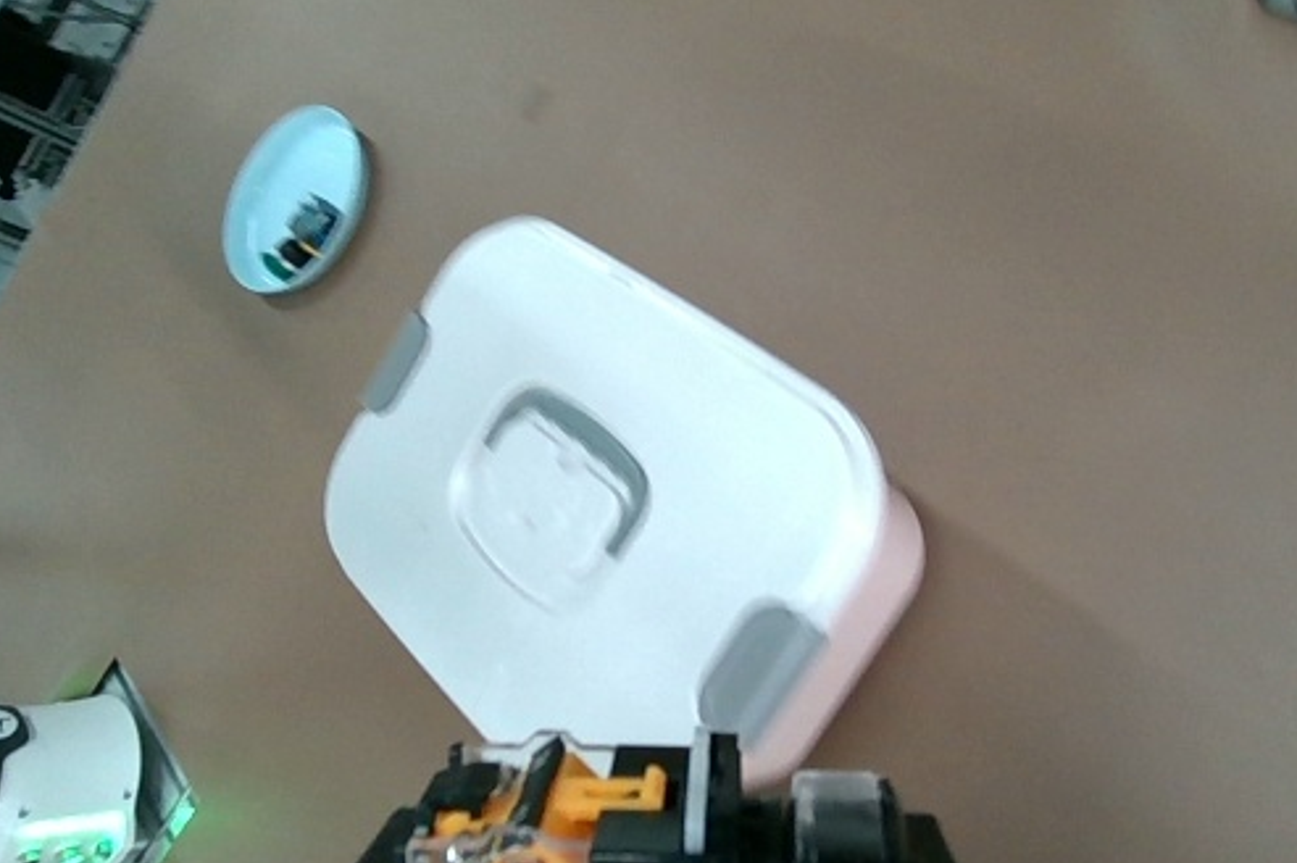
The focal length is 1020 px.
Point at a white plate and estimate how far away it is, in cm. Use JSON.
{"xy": [303, 174], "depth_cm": 95.0}
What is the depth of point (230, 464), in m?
0.931
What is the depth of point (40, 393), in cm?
114.2
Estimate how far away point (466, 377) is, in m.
0.576
